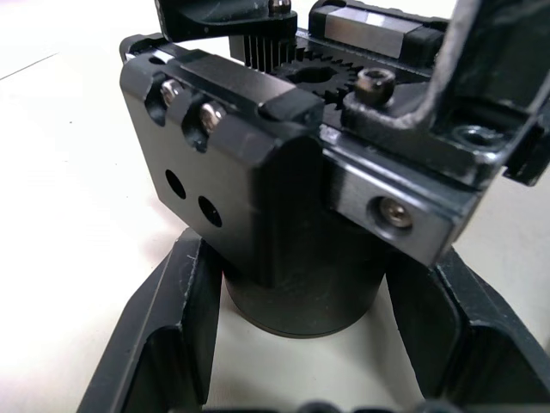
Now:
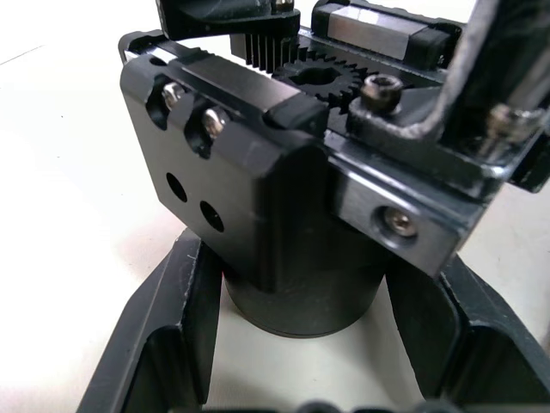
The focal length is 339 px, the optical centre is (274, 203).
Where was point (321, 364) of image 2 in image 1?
[323, 364]
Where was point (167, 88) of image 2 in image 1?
[165, 84]
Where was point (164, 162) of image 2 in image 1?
[163, 159]
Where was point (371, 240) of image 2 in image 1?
[368, 233]
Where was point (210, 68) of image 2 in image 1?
[208, 66]
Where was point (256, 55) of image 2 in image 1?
[254, 56]
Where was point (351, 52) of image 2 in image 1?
[347, 52]
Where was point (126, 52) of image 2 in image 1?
[127, 55]
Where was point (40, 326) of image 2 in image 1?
[43, 326]
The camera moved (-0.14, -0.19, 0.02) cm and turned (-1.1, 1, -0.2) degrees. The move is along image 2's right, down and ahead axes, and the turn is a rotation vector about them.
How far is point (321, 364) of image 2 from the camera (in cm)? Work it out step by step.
In image 1: (323, 364)
Lens distortion: small
Without the rotation = (323, 364) rotated by (1.1, -1, 0.2) degrees = (316, 356)
Parallax in y = 356 - 364 = -8 px, too small to triangulate
Estimated depth: about 8.5 cm
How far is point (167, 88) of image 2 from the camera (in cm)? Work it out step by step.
In image 1: (165, 84)
Lens distortion: small
Without the rotation = (165, 84) rotated by (1.1, -1, 0.2) degrees = (158, 76)
Parallax in y = 76 - 88 = -12 px
Pixels from centre = 76 - 203 = -127 px
Depth = (focal length * move down - pixels from centre * move ahead) / parallax = (339 * (-0.19) - (-127) * 0.02) / (-12) = (-64.41 - (-2.54)) / (-12) = -61.87 / (-12) = 5.2 cm
